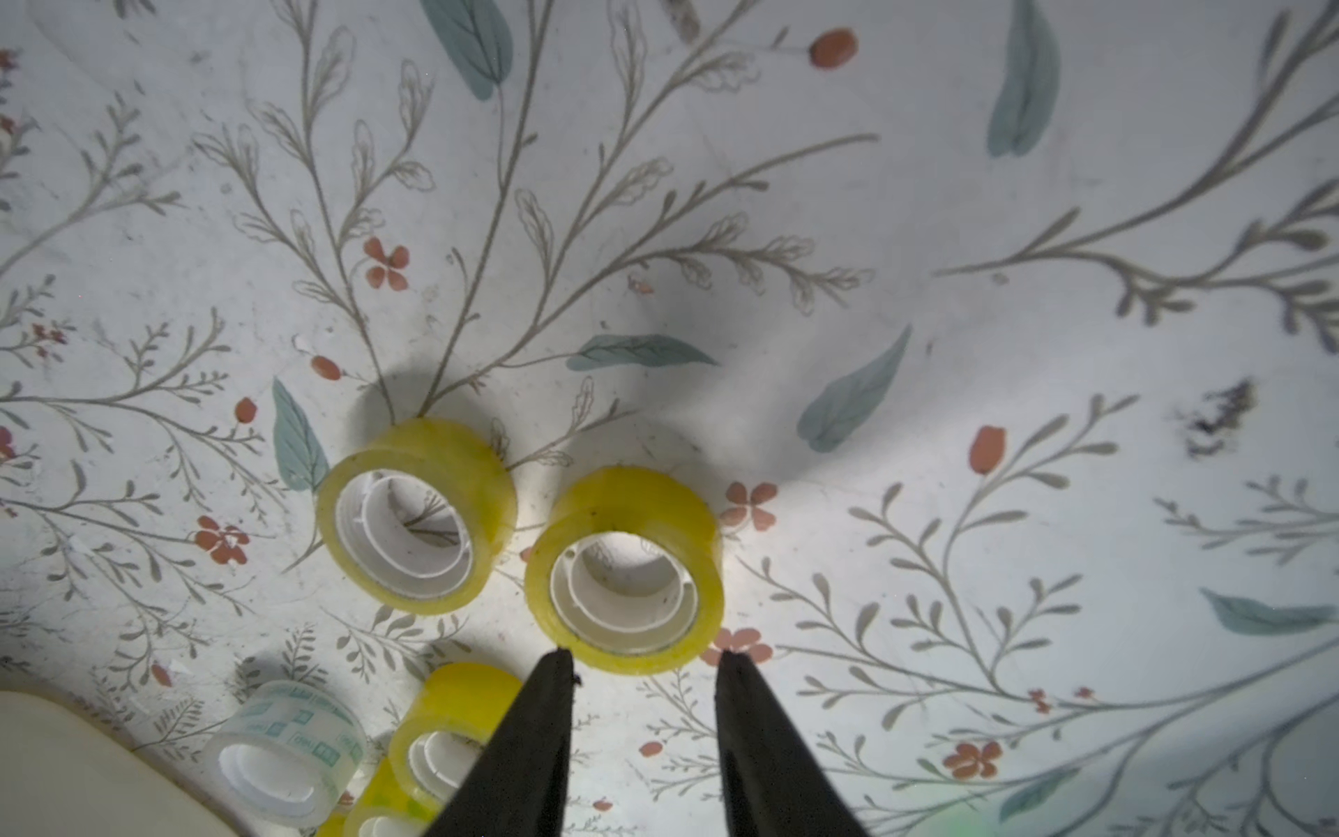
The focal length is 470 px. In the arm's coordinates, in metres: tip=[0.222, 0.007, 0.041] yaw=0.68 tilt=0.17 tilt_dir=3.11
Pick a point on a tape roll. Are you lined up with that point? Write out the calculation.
Tape roll: at (625, 594)
Where the gripper would land: (666, 583)
Offset right in the picture ≈ -0.012 m
Offset up in the picture ≈ -0.012 m
Picture right, in the arm's axes = (cos(yaw), sin(yaw)) = (cos(0.68), sin(0.68)) = (0.778, 0.629)
Picture up, in the arm's axes = (-sin(yaw), cos(yaw)) = (-0.629, 0.778)
Move = offset right × picture right + offset up × picture up = -0.012 × (0.778, 0.629) + (-0.012) × (-0.629, 0.778) = (-0.002, -0.017) m
Goal = tip + move = (0.222, 0.007) + (-0.002, -0.017) = (0.220, -0.010) m
Distance to move = √((-0.002)² + (-0.017)²) = 0.017 m
Lined up (within 0.02 m)? 0.017 < 0.02, so yes
